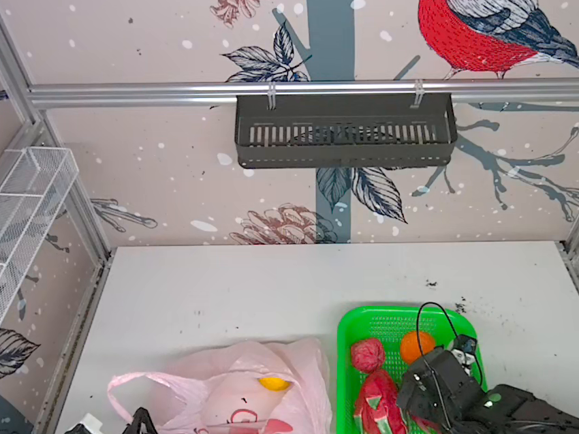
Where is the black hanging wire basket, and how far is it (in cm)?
(299, 131), 110.3 cm
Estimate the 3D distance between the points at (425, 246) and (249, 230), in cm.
44.8
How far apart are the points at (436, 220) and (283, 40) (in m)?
0.56
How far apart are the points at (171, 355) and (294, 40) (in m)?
0.68
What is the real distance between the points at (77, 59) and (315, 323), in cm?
69.4
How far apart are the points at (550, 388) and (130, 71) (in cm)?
102.7
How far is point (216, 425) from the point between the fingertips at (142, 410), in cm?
24.4
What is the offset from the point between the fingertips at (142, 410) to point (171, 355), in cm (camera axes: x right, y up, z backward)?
-5.4, 3.5, -34.4
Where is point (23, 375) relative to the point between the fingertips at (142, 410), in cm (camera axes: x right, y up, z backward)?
-31.6, 1.0, -24.4
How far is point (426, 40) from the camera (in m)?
0.93
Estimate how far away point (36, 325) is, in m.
1.02
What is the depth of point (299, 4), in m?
0.88
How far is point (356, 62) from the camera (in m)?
0.96
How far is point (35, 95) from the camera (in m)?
0.96
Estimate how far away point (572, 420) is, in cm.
55.8
